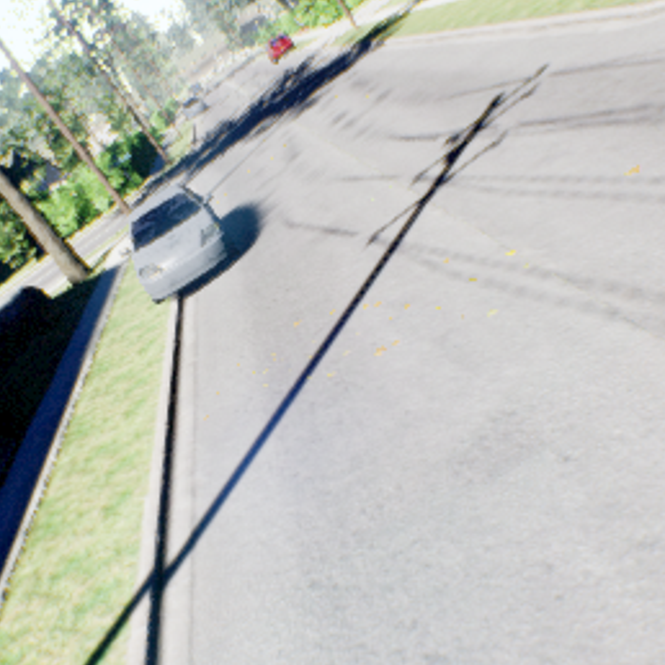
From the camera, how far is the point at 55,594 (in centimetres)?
792

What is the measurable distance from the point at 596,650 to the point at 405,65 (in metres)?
21.0

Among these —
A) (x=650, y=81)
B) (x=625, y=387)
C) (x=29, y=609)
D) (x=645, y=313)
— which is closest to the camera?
(x=625, y=387)

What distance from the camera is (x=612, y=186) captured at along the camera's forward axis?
8.50 metres

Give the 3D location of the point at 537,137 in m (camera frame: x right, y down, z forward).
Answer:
(2.60, -2.55, 11.12)

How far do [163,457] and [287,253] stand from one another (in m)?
5.53

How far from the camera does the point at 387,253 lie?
35.6 ft

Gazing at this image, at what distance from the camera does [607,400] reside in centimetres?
575

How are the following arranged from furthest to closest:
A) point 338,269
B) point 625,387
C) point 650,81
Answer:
point 338,269 > point 650,81 > point 625,387

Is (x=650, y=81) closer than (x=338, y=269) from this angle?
Yes

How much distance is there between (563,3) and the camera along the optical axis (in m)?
16.8

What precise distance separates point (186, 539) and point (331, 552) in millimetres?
2010

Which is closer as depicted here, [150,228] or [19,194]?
[150,228]

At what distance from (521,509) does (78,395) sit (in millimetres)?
10338

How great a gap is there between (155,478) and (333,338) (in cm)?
254

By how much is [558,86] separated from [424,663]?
10.0 meters

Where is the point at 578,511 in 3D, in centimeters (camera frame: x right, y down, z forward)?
(140, 104, 503)

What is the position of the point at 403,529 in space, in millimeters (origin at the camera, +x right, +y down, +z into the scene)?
(456, 1365, 5834)

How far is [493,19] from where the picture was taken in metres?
20.1

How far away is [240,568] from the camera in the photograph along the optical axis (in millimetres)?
6623

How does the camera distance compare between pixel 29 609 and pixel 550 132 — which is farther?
pixel 550 132

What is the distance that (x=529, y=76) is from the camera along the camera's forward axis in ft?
46.4

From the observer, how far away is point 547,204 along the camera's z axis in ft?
29.8
